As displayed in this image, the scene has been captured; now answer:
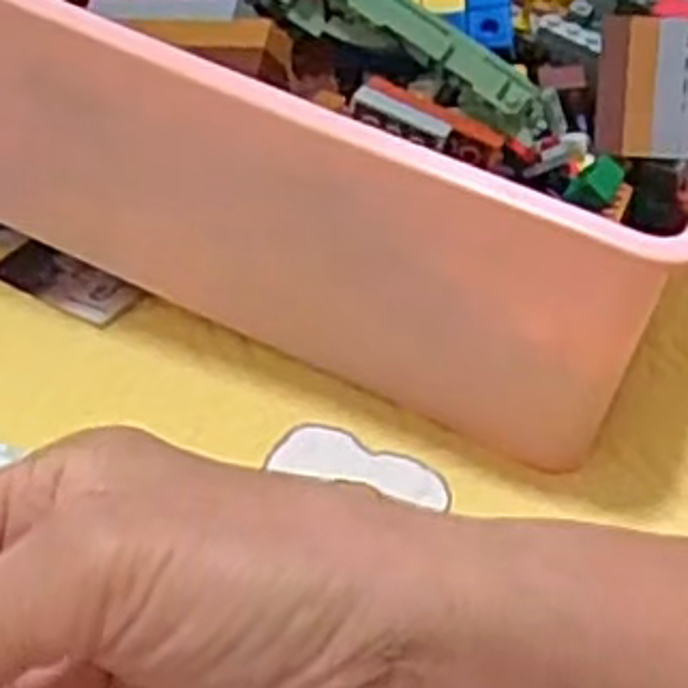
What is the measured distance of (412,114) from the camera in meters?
0.395

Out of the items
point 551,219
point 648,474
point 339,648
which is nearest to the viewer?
point 339,648

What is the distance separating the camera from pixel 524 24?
48.3 cm

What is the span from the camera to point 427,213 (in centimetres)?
37.7

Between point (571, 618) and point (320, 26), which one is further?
point (320, 26)

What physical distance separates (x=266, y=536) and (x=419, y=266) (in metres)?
0.176

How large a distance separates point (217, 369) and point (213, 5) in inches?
4.92

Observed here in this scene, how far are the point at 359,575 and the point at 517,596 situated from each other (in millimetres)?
30

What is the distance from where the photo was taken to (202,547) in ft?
0.754

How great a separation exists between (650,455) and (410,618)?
0.223 meters

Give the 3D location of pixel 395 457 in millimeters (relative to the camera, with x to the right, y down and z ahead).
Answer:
(17, 37, 417)

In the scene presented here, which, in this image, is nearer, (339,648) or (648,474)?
(339,648)

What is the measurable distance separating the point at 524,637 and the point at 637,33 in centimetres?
25.5

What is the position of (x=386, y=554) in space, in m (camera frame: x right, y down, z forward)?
(0.008, 0.038, 0.235)

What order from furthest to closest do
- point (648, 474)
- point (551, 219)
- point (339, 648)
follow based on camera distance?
point (648, 474) > point (551, 219) > point (339, 648)

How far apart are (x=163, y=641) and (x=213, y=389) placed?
0.709 feet

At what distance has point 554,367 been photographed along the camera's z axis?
399mm

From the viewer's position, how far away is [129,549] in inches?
8.97

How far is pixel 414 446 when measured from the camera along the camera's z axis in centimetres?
42.6

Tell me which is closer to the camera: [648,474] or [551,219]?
[551,219]

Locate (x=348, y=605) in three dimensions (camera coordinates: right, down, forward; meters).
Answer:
(0.001, 0.046, 0.229)

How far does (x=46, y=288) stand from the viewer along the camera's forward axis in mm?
478

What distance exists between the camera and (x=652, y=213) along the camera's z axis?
46.5cm
